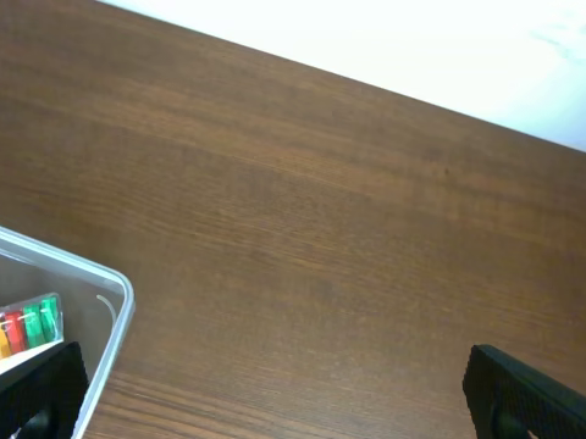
Prompt: In three-dimensional space, how far apart are the surface at (436, 366) and the surface at (155, 217) (inches)?
Response: 12.9in

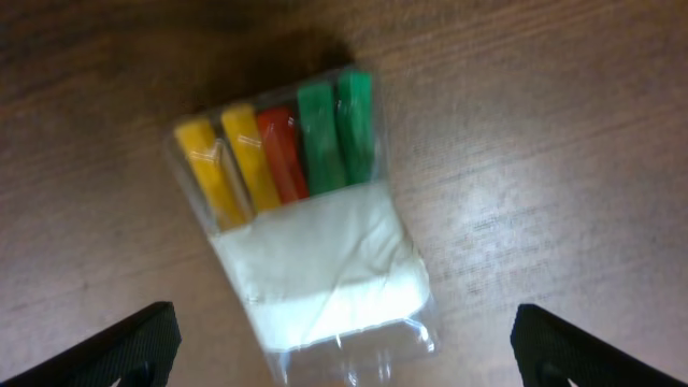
Prompt: In three-dimensional space, how far apart are the surface at (353, 260) and the surface at (599, 202) (inches)?
Response: 4.7in

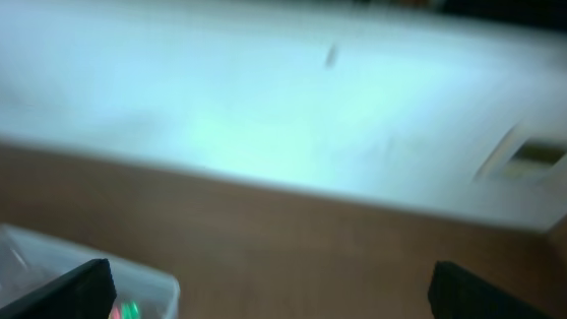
Prompt: In three-dimensional space, how far apart are the surface at (350, 188) and the surface at (478, 93) (inches)?
Response: 12.5in

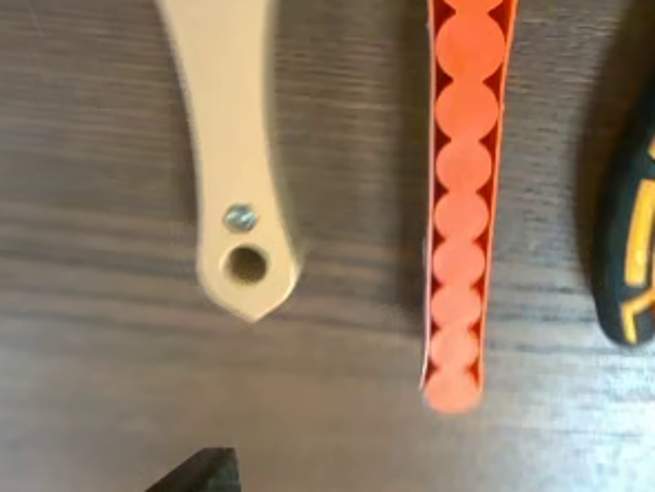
Prompt: In three-dimensional space, how far apart are the surface at (620, 422) and the surface at (233, 12) (inches)?
Response: 6.5in

